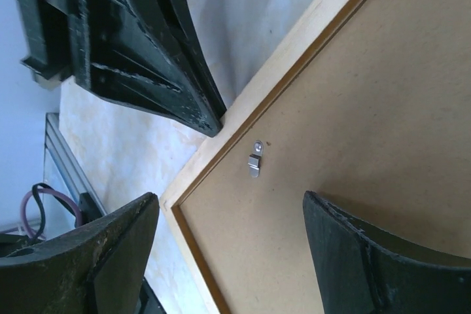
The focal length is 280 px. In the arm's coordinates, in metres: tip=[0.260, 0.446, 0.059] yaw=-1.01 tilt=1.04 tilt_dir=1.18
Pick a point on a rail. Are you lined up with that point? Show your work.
Rail: pixel (249, 105)
Going straight down, the gripper lands at: (269, 189)
Offset right in the picture: about -0.006 m
Offset up in the picture: about 0.050 m
Picture right, in the arm's axes = (cos(yaw), sin(yaw)) = (cos(-1.01), sin(-1.01)) = (0.532, -0.847)
Picture up, in the arm's axes = (-sin(yaw), cos(yaw)) = (0.847, 0.532)
Move = offset right * picture right + offset up * picture up = -0.006 * (0.532, -0.847) + 0.050 * (0.847, 0.532) = (0.039, 0.032) m
New position = tip + move = (0.260, 0.446) + (0.039, 0.032) = (0.299, 0.478) m
Distance to move = sqrt(0.039^2 + 0.032^2) = 0.050 m
Lined up (within 0.02 m)? 0.050 >= 0.02, so no
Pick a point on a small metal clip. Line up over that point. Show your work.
Small metal clip: pixel (255, 159)
Going straight down, the gripper lands at: (269, 189)
Offset right in the picture: about -0.009 m
Offset up in the picture: about 0.018 m
Picture right, in the arm's axes = (cos(yaw), sin(yaw)) = (cos(-1.01), sin(-1.01)) = (0.532, -0.847)
Picture up, in the arm's axes = (-sin(yaw), cos(yaw)) = (0.847, 0.532)
Move = offset right * picture right + offset up * picture up = -0.009 * (0.532, -0.847) + 0.018 * (0.847, 0.532) = (0.010, 0.017) m
New position = tip + move = (0.260, 0.446) + (0.010, 0.017) = (0.270, 0.463) m
Distance to move = sqrt(0.010^2 + 0.017^2) = 0.01972 m
Lined up before the move (within 0.02 m)? 0.01972 < 0.02, so yes
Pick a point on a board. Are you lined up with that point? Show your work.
Board: pixel (386, 118)
Going straight down, the gripper lands at: (269, 189)
Offset right in the picture: about 0.065 m
Offset up in the picture: about 0.041 m
Picture right, in the arm's axes = (cos(yaw), sin(yaw)) = (cos(-1.01), sin(-1.01)) = (0.532, -0.847)
Picture up, in the arm's axes = (-sin(yaw), cos(yaw)) = (0.847, 0.532)
Move = offset right * picture right + offset up * picture up = 0.065 * (0.532, -0.847) + 0.041 * (0.847, 0.532) = (0.069, -0.033) m
New position = tip + move = (0.260, 0.446) + (0.069, -0.033) = (0.329, 0.413) m
Distance to move = sqrt(0.069^2 + (-0.033)^2) = 0.076 m
Lined up (within 0.02 m)? 0.076 >= 0.02, so no
